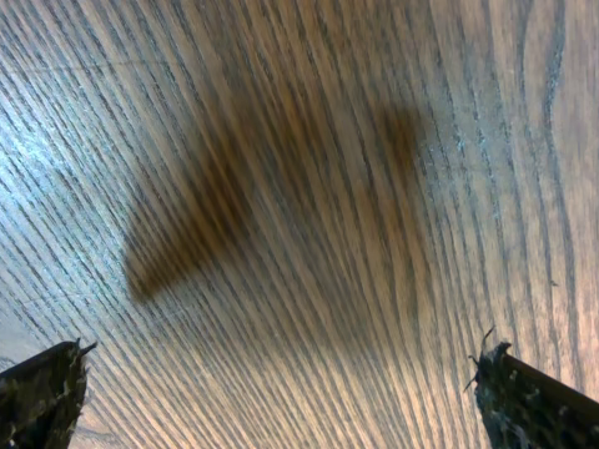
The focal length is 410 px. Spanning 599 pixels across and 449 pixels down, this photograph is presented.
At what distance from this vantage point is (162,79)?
8.8 centimetres

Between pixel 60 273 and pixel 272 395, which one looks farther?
pixel 272 395

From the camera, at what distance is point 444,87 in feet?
0.303

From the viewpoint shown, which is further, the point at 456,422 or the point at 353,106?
the point at 456,422

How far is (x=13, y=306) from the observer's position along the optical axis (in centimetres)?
10.9

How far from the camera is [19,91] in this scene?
8.7cm

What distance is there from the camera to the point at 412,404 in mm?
133

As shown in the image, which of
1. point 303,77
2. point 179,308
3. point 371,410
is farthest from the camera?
point 371,410

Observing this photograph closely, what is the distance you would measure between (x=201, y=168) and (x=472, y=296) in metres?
0.082

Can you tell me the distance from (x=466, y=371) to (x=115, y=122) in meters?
0.123

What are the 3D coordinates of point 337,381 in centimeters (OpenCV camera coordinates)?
(1.2, 4.9, 12.7)

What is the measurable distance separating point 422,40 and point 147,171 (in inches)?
2.71

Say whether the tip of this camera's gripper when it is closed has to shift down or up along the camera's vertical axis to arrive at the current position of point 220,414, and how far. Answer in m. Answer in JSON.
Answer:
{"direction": "down", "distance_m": 0.028}

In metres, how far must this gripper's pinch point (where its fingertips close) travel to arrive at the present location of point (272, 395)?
0.039

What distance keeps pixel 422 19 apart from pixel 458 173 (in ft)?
0.121

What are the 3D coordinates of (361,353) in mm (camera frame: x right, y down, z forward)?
(19, 39, 123)

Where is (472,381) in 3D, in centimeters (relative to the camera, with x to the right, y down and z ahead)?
(5.5, 5.0, 13.0)

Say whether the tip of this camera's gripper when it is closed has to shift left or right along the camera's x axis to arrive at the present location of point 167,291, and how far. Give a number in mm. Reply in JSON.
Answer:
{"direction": "left", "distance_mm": 32}

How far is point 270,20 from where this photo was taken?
0.277ft

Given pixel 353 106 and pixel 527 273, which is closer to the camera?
pixel 353 106

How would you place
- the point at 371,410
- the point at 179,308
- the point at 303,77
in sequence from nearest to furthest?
the point at 303,77 → the point at 179,308 → the point at 371,410

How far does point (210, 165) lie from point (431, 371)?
0.092m

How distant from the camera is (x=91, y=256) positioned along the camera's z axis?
4.11 inches

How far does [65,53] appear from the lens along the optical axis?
0.085 meters

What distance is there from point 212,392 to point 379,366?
53mm

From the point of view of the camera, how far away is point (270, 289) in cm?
11.2

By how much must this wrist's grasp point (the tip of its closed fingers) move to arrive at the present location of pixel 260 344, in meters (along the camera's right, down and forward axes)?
(-0.008, 0.002, 0.024)
